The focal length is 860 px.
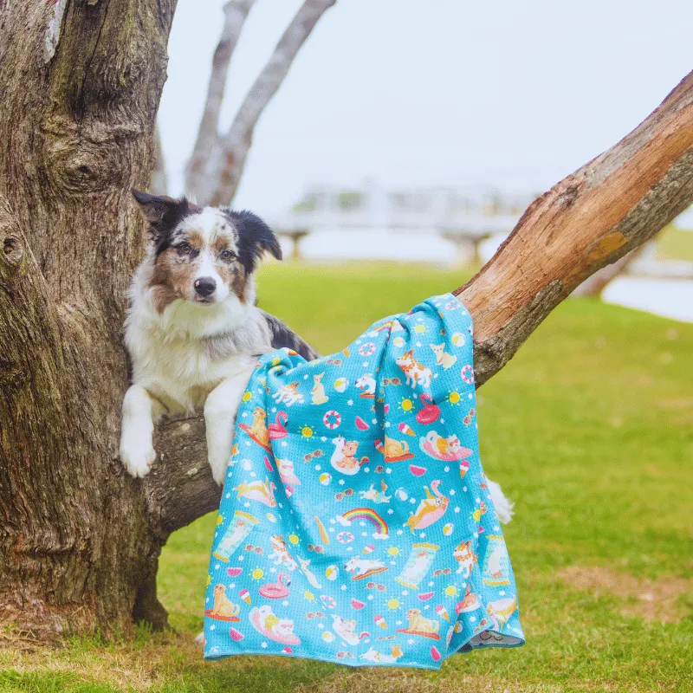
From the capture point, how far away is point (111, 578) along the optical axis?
3914 millimetres

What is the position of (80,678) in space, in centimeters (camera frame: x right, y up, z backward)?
(-108, -134, -346)

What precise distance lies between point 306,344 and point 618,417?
22.0 ft

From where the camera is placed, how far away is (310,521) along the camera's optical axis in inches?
134

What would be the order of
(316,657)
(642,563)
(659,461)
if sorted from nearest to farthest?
1. (316,657)
2. (642,563)
3. (659,461)

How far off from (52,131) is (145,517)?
5.69 ft

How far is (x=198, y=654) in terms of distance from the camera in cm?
407

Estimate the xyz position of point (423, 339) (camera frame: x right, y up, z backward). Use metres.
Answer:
(0.31, 0.03, -3.49)

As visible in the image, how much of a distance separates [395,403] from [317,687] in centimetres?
132

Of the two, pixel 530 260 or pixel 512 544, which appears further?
pixel 512 544

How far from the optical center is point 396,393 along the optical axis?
11.3ft

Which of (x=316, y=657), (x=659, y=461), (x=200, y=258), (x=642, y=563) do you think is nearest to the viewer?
(x=316, y=657)

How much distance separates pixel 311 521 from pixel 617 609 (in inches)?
110

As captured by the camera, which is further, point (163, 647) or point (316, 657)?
point (163, 647)

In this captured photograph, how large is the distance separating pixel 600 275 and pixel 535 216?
45.8 ft

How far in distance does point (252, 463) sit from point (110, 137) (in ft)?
5.06

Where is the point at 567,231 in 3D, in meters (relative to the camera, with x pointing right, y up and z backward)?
(0.93, 0.48, -3.60)

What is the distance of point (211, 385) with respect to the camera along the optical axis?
3869 millimetres

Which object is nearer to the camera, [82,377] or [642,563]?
[82,377]

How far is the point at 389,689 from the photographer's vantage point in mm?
3697

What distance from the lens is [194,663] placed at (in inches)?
154

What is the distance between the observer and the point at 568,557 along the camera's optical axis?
6.23 meters

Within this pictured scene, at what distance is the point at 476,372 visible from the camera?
3607 mm
